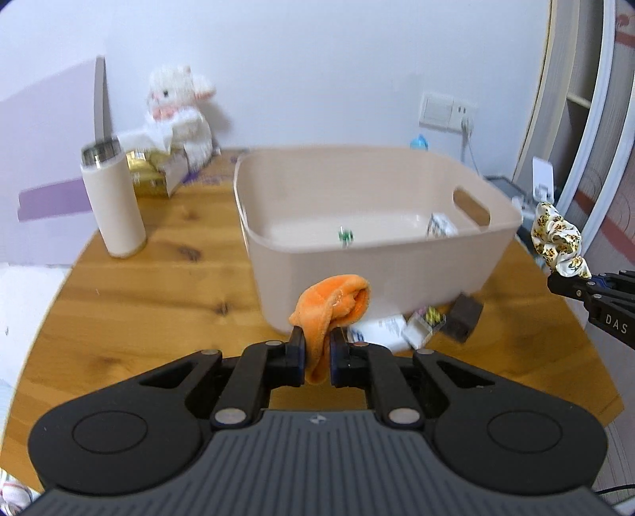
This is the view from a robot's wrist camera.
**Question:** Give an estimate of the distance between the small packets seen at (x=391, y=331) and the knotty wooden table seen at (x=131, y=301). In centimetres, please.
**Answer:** Between the small packets seen at (x=391, y=331) and the knotty wooden table seen at (x=131, y=301), the distance is 28.7 centimetres.

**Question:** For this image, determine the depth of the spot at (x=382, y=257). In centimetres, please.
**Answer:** The spot at (x=382, y=257) has a depth from the camera of 21.7 centimetres.

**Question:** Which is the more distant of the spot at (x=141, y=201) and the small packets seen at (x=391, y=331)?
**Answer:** Looking at the spot at (x=141, y=201) and the small packets seen at (x=391, y=331), the one further back is the spot at (x=141, y=201).

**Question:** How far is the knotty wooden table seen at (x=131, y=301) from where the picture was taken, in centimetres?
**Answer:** In camera coordinates, the knotty wooden table seen at (x=131, y=301) has a depth of 29.1 centimetres.

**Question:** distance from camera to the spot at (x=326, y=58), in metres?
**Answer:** The estimated depth of the spot at (x=326, y=58) from the camera is 0.552 metres.

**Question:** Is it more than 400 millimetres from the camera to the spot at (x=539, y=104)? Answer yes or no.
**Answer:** Yes

